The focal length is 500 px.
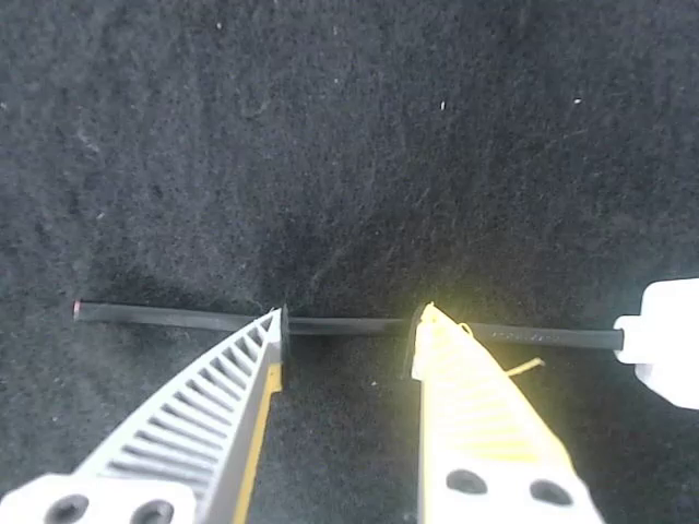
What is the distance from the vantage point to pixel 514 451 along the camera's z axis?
0.267ft

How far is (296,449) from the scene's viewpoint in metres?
0.127

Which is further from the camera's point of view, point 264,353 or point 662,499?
point 662,499

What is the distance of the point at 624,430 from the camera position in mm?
130

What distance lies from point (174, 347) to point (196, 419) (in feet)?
0.144

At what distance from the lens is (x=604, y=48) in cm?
11.8

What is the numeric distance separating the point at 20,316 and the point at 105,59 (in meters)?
0.064

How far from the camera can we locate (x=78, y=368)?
12.2 centimetres

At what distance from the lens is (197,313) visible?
0.121 m

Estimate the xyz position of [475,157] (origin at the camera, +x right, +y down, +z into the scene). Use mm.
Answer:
(33, -23, 119)

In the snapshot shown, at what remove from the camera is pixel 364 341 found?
12.4 cm

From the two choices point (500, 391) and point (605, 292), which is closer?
point (500, 391)

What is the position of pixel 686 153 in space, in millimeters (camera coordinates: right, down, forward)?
(85, -25, 121)

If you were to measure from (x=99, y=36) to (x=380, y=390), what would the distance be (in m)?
0.106

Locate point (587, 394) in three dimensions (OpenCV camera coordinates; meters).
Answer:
(0.064, 0.036, 0.128)

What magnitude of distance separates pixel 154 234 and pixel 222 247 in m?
0.016

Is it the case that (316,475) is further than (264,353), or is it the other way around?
(316,475)

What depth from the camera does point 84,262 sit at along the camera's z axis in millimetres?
118

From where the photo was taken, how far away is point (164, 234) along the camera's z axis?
0.118 metres

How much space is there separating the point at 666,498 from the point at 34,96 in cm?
18.8

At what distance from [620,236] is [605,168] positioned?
17 mm
